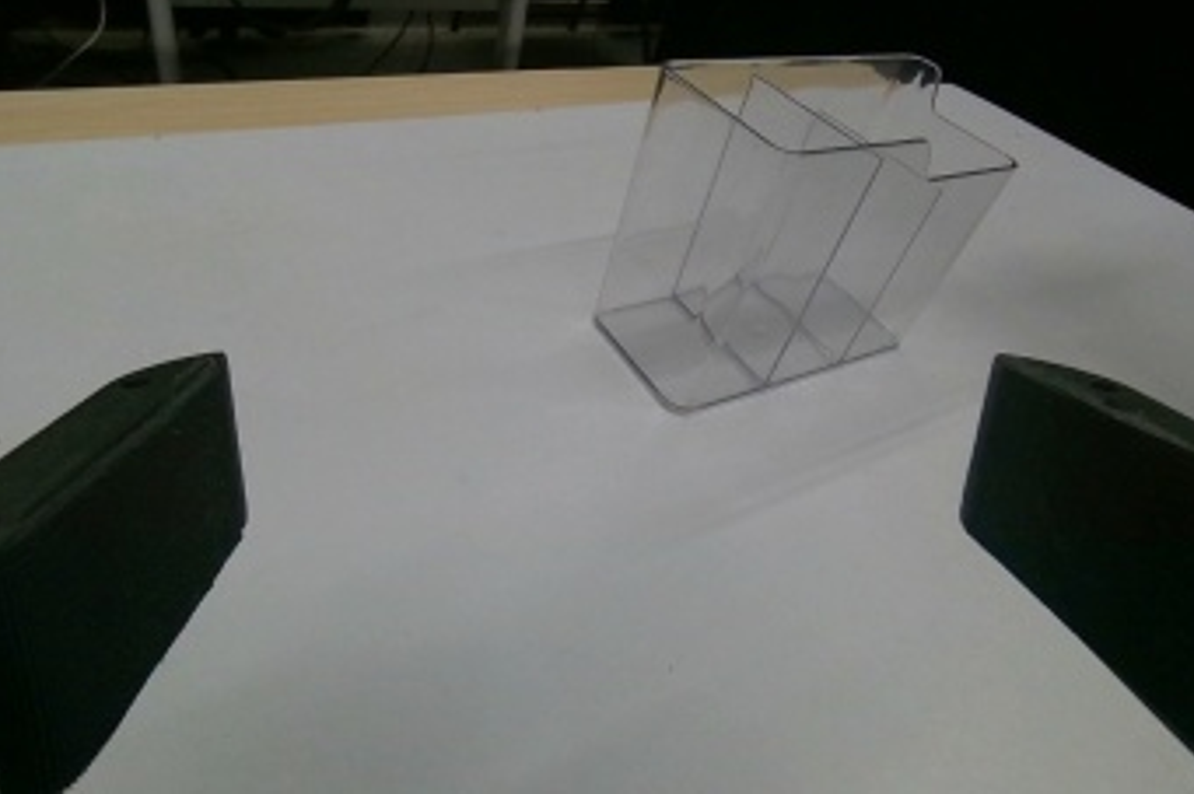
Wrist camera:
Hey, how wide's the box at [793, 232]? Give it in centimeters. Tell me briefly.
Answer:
Somewhere near 13 cm.
